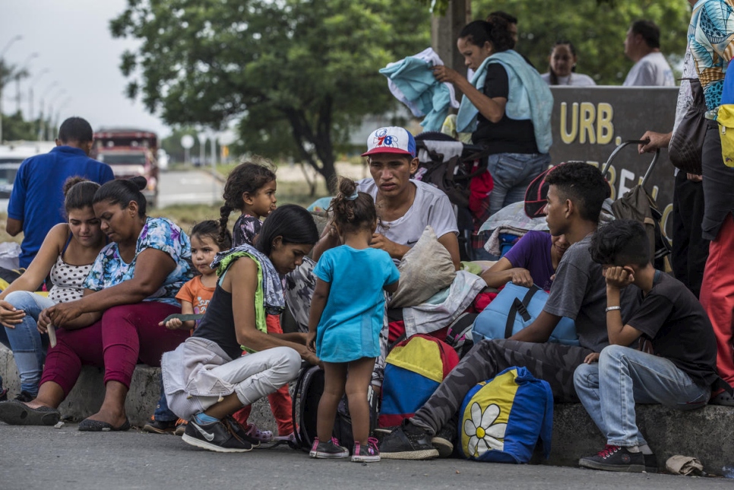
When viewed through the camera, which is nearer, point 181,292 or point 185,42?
point 181,292

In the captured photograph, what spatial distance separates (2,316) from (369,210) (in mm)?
2518

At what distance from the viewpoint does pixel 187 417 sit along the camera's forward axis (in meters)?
4.99

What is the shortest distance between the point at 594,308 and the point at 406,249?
128 cm

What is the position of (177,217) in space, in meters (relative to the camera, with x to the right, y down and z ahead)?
(-4.43, -0.65, 23.67)

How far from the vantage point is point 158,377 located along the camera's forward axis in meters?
5.92

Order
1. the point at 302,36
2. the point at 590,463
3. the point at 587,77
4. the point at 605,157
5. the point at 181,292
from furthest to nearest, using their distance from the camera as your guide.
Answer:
1. the point at 302,36
2. the point at 587,77
3. the point at 605,157
4. the point at 181,292
5. the point at 590,463

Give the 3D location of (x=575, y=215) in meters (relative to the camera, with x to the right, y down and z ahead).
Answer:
(1.08, -0.15, 5.23)

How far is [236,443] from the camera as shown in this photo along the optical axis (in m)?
4.95

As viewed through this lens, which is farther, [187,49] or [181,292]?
[187,49]

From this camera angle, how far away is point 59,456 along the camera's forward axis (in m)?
4.64

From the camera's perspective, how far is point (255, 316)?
494cm

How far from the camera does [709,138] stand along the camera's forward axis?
197 inches

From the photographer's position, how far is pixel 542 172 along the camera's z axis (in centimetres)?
721

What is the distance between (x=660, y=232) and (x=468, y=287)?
114 cm

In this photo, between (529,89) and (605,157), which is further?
(605,157)

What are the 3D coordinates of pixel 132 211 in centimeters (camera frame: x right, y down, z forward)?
(-140, -20, 607)

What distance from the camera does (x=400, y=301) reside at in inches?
221

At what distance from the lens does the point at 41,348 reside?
6.17m

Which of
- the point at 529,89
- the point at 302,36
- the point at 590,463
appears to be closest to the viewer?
the point at 590,463

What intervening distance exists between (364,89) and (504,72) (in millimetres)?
21783

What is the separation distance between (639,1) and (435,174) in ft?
70.3

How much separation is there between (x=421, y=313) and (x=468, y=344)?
1.03ft
